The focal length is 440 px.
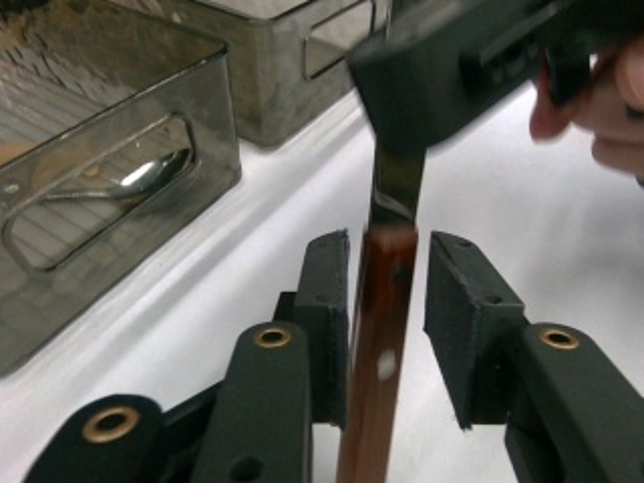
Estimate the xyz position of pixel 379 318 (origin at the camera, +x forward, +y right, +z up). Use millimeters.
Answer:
(89, 12, -16)

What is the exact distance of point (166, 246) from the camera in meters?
0.219

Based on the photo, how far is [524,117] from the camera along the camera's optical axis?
12.09 inches

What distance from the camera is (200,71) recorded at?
18.9 cm

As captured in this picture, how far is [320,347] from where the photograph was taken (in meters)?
0.072

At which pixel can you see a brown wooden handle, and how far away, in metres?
(381, 333), 0.089 metres

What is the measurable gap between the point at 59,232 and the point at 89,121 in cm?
8.9

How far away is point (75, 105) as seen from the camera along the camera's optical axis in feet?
0.962

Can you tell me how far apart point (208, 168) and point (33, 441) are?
0.132 m

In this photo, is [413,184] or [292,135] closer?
[413,184]

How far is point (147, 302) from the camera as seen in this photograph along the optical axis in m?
0.198

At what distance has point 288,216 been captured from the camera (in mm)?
236

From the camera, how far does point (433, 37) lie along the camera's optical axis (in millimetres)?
110

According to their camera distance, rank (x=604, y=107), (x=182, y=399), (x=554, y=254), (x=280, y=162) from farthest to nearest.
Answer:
(x=280, y=162)
(x=554, y=254)
(x=182, y=399)
(x=604, y=107)

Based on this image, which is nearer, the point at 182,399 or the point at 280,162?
the point at 182,399

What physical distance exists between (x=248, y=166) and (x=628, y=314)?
0.710ft

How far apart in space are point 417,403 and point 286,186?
13.8 cm

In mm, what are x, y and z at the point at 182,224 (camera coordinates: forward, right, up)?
(224, -70, 9)
